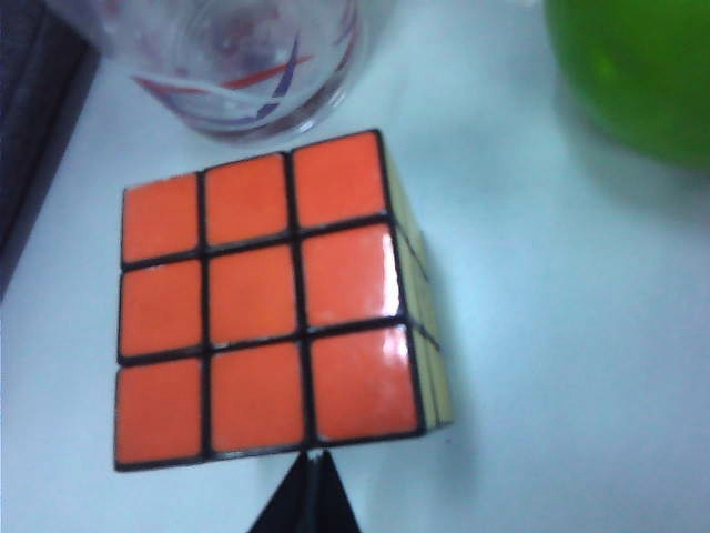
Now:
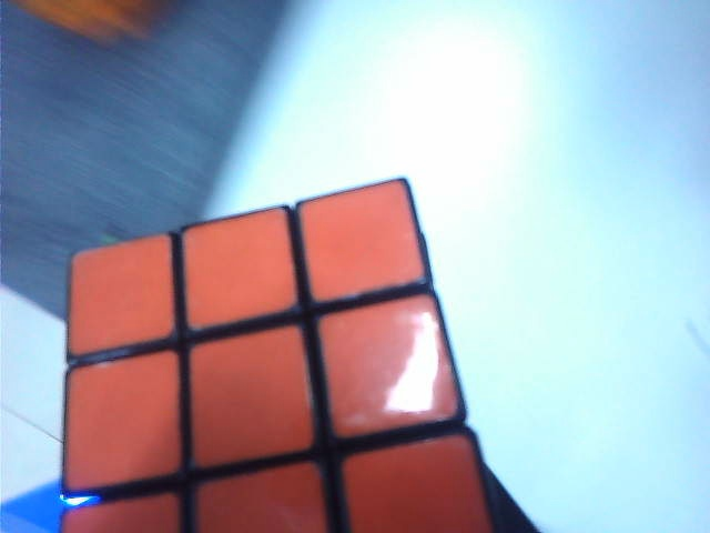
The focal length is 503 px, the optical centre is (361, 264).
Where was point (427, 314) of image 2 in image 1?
moved
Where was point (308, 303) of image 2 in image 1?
moved
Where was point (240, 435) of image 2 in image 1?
moved
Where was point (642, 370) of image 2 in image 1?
out of view
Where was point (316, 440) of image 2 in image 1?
moved
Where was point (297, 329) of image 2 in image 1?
moved
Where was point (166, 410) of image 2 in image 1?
moved
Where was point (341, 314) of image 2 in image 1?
moved
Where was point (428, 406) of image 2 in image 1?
moved
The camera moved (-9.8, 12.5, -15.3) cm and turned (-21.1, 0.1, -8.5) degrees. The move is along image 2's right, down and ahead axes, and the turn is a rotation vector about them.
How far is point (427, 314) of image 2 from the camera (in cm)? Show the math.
In image 1: it moved, so can't triangulate
Estimated depth ≈ 7.8 cm
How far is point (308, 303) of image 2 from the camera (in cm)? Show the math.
In image 1: it moved, so can't triangulate
Estimated depth ≈ 8.0 cm
